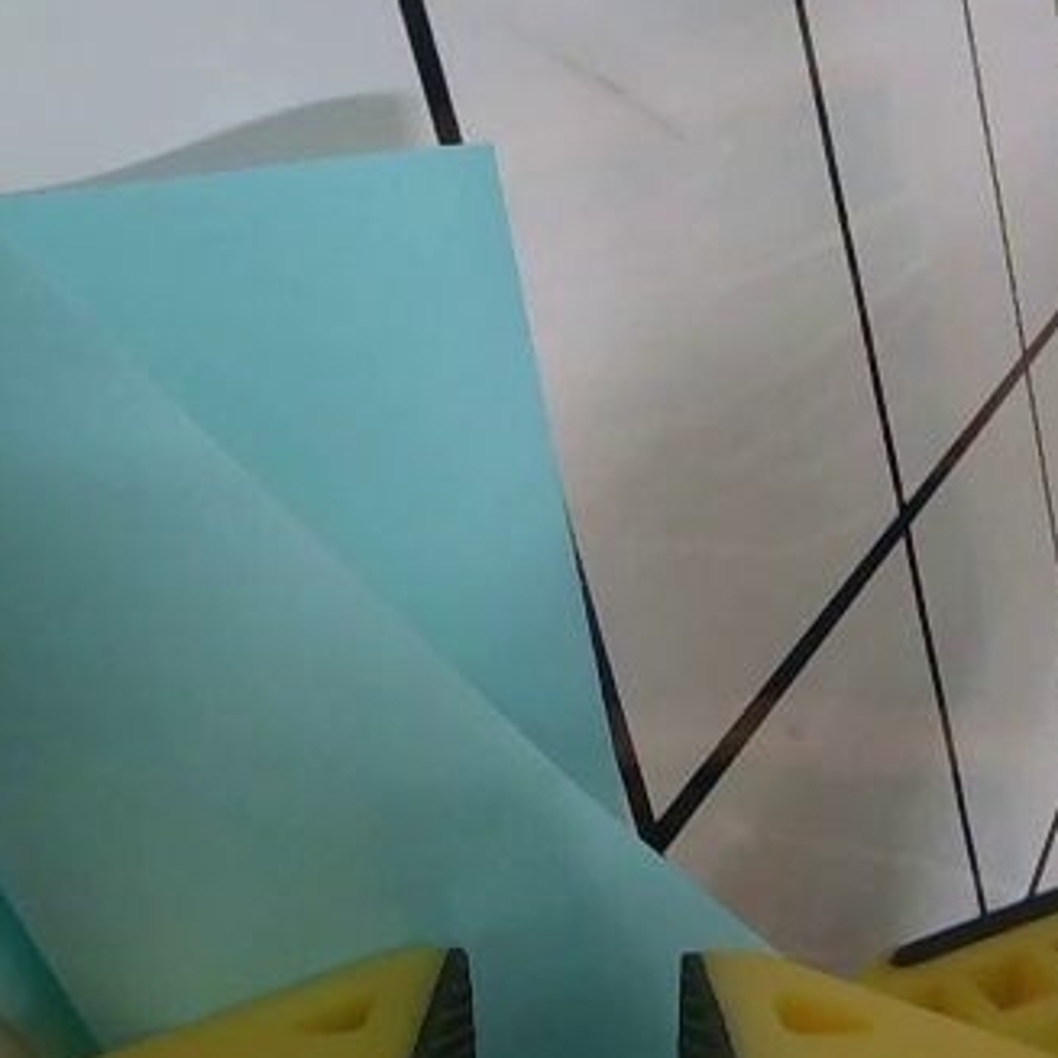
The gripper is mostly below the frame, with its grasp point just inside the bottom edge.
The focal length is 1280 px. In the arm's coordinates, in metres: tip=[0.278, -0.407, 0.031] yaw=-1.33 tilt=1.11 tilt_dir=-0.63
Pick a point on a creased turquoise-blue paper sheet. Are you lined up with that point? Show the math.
Creased turquoise-blue paper sheet: at (215, 768)
Going straight down, the gripper lands at: (352, 978)
Offset right in the image ≈ -0.018 m
Offset up in the image ≈ 0.018 m
Image right, in the arm's axes = (cos(yaw), sin(yaw)) = (cos(-1.33), sin(-1.33)) = (0.238, -0.971)
Image up, in the arm's axes = (-sin(yaw), cos(yaw)) = (0.971, 0.238)
Move = offset right × image right + offset up × image up = -0.018 × (0.238, -0.971) + 0.018 × (0.971, 0.238) = (0.013, 0.022) m
Target = tip + move = (0.278, -0.407) + (0.013, 0.022) = (0.291, -0.385) m
Distance to move = √(0.013² + 0.022²) = 0.026 m
Lined up (within 0.02 m)? 0.026 ≥ 0.02, so no
